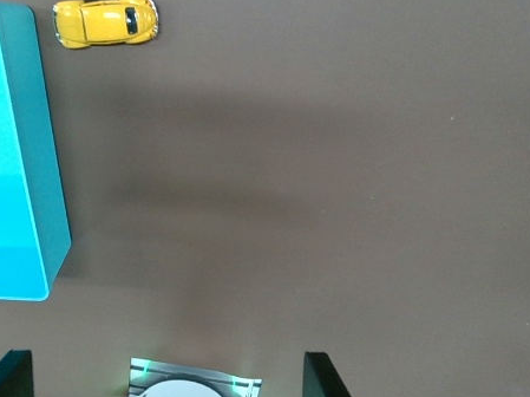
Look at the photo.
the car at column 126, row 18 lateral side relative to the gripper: Left.
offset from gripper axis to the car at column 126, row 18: Left 0.064 meters, then up 0.206 meters.
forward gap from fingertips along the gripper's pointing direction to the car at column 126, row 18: 0.314 meters.
